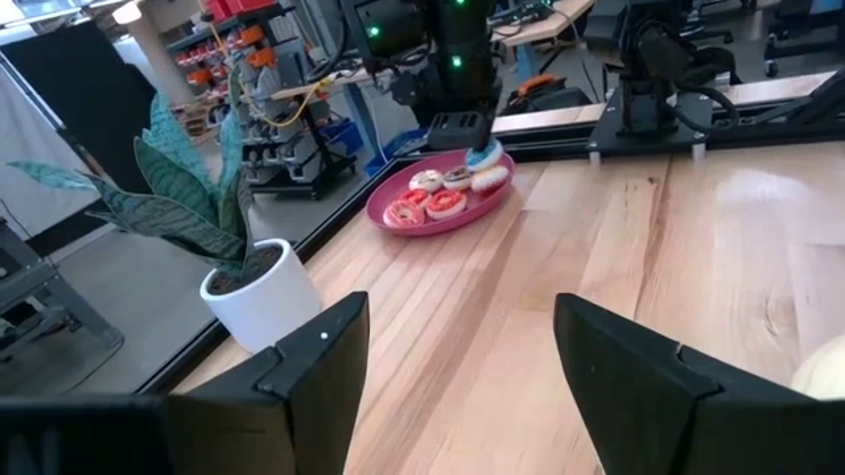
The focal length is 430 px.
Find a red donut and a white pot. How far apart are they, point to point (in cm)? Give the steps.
Red donut: pixel (403, 215), depth ≈ 52.6 cm
White pot: pixel (262, 310), depth ≈ 40.0 cm
Offset across the image ≈ 15.9 cm
Depth offset = 52.6 - 40.0 = 12.6 cm
Distance = √(offset across the image² + depth offset²) = √(15.9² + 12.6²) = 20.3 cm
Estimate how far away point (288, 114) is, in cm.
304.0
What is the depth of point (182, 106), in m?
3.641
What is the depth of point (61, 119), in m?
3.262
